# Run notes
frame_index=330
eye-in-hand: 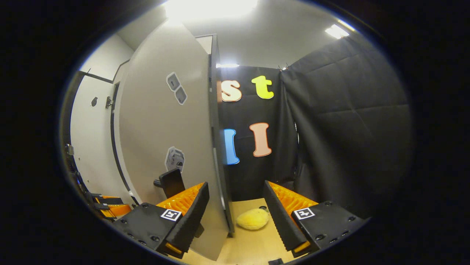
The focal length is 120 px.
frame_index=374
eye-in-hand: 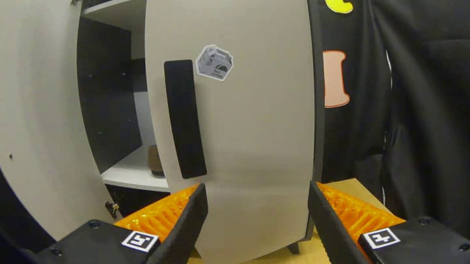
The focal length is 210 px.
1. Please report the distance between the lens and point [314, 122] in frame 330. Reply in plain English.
The distance between the lens and point [314, 122] in frame 330 is 660mm.
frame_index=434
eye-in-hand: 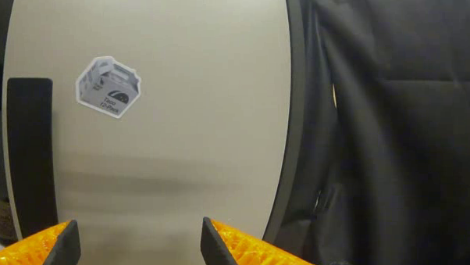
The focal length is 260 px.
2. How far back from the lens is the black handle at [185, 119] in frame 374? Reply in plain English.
The z-distance from the camera to the black handle at [185, 119] in frame 374 is 249mm.
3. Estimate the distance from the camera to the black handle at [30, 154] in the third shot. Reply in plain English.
The black handle at [30, 154] in the third shot is at a depth of 107mm.
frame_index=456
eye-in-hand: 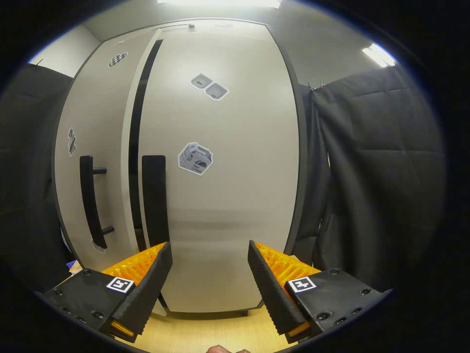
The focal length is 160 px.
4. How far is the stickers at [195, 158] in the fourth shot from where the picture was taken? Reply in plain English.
The z-distance from the camera to the stickers at [195, 158] in the fourth shot is 197mm.
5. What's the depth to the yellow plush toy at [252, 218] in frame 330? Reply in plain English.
The yellow plush toy at [252, 218] in frame 330 is at a depth of 429mm.
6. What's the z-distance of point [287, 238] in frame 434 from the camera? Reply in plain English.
Point [287, 238] in frame 434 lies at roughly 925mm from the camera.
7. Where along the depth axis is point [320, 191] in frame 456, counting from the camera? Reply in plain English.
The distance between the lens and point [320, 191] in frame 456 is 873mm.
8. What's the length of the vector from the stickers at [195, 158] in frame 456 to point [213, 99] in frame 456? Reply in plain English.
Taking depth into account, the stickers at [195, 158] in frame 456 and point [213, 99] in frame 456 are 101mm apart.
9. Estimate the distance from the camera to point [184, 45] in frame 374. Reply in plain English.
Point [184, 45] in frame 374 has a depth from the camera of 253mm.
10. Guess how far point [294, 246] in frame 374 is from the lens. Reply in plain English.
The distance between the lens and point [294, 246] in frame 374 is 472mm.
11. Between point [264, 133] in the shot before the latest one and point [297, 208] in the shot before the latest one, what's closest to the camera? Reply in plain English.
Point [264, 133] in the shot before the latest one and point [297, 208] in the shot before the latest one differ in depth, and the closer of them is point [264, 133] in the shot before the latest one.
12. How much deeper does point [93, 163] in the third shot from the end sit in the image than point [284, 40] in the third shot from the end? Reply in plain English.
The depth offset of point [93, 163] in the third shot from the end relative to point [284, 40] in the third shot from the end is 155mm.
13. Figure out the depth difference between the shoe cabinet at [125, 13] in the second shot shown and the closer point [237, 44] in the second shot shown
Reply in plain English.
The depth gap between point [237, 44] in the second shot shown and the farther shoe cabinet at [125, 13] in the second shot shown is 127mm.
